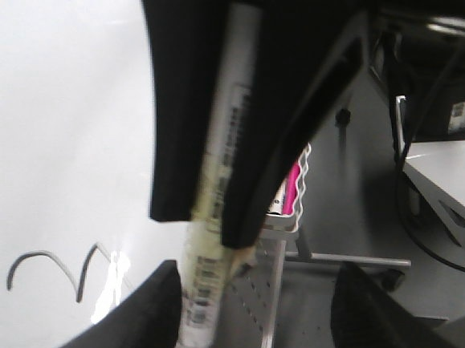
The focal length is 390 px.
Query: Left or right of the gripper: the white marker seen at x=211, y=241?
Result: Left.
